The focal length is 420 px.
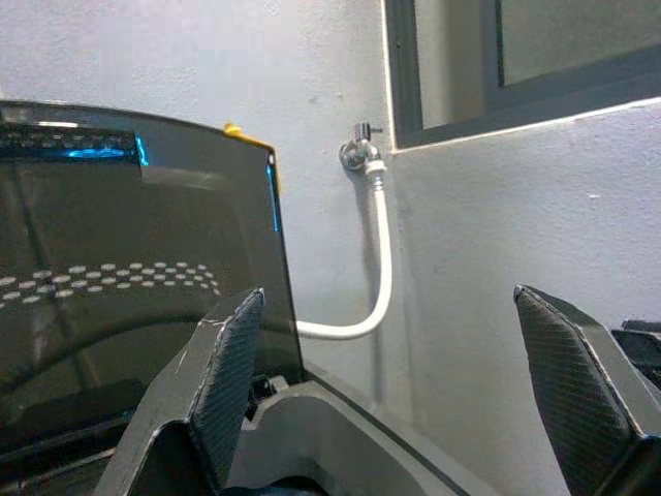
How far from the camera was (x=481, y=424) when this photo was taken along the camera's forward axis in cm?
69.8

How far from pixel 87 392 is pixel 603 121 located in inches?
25.71

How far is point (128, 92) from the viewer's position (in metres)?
0.540

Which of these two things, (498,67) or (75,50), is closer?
(75,50)

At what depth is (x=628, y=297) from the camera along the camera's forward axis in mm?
513

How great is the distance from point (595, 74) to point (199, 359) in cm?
64.5

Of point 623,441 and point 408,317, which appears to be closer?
point 623,441

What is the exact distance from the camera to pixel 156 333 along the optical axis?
40.4cm

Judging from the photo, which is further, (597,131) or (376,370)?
(376,370)

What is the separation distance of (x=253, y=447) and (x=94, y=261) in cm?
23.3

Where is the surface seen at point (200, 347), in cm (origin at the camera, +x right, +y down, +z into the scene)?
(-2.6, 2.0, 8.0)

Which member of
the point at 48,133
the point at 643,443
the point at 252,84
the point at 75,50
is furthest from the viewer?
the point at 252,84

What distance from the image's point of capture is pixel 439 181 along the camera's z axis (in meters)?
0.731

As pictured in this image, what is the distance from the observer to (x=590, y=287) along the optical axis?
0.547 meters

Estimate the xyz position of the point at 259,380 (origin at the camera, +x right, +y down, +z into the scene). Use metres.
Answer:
(-0.077, 0.142, 0.439)

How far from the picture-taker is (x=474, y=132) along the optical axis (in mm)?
668

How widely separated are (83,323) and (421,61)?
70.3 centimetres

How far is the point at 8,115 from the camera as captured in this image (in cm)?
32.4

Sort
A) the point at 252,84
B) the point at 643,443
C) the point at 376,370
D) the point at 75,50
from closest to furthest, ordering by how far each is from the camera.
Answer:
the point at 643,443 < the point at 75,50 < the point at 252,84 < the point at 376,370

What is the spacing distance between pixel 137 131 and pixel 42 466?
29.4 cm

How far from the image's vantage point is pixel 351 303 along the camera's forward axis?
74.9cm

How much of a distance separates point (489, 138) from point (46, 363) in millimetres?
634

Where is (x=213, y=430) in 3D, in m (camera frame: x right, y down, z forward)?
(-0.021, 0.033, 0.074)
